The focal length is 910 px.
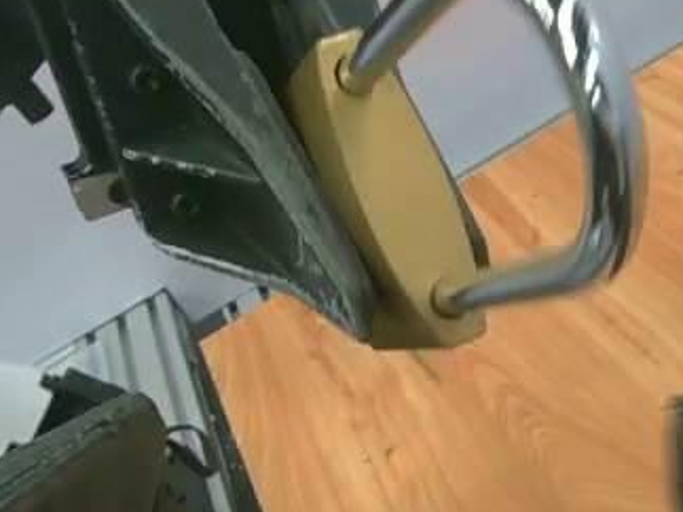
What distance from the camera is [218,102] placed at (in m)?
0.172

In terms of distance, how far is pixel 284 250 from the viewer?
0.183m

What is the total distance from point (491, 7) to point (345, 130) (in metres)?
0.668

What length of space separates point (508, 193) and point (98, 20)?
1.785ft

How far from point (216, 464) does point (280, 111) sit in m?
0.494

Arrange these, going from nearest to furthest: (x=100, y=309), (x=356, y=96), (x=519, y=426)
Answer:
1. (x=356, y=96)
2. (x=519, y=426)
3. (x=100, y=309)

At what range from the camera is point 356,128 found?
0.510 ft

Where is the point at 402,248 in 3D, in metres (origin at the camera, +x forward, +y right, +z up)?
(0.155, 0.011, 0.001)

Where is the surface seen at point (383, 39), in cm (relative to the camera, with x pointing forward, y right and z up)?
(13.4, 0.7, 3.1)

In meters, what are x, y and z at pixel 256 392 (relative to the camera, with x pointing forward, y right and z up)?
(0.665, -0.059, -0.099)

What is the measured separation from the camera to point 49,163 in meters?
0.741

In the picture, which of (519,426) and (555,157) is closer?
(519,426)

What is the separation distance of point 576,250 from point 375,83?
60 mm

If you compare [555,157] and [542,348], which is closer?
[542,348]

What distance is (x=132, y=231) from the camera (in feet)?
2.586

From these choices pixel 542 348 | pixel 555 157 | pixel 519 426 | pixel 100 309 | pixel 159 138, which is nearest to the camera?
pixel 159 138

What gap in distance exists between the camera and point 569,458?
499mm

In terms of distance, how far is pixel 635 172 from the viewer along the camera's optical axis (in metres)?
0.092

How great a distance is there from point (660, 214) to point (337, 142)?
0.510 m

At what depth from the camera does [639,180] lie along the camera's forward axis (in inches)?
3.63

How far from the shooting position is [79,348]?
2.668 ft

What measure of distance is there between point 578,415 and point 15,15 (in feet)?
1.214
